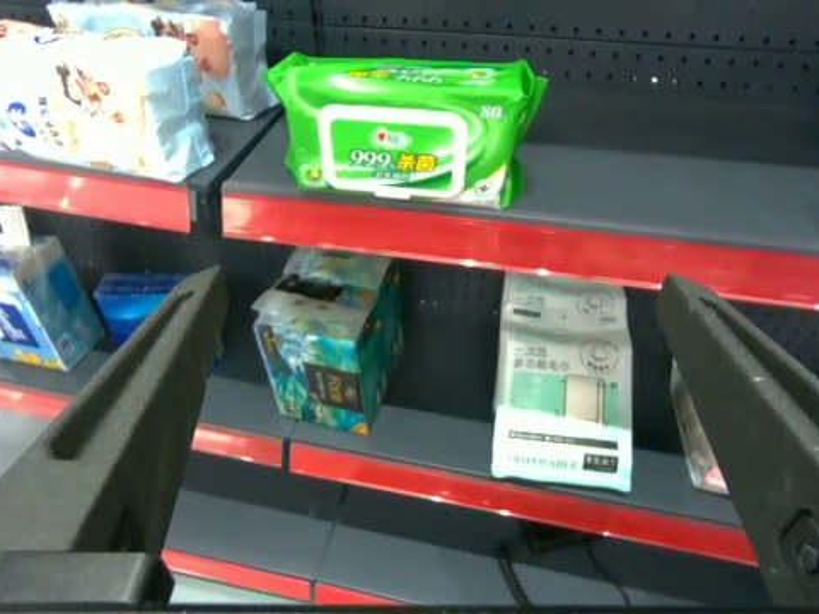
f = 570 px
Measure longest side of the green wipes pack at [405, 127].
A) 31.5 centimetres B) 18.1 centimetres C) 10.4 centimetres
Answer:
B) 18.1 centimetres
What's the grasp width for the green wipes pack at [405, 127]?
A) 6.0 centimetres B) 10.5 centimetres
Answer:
B) 10.5 centimetres
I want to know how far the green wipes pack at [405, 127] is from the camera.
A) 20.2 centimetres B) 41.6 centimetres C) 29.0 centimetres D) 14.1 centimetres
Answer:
B) 41.6 centimetres
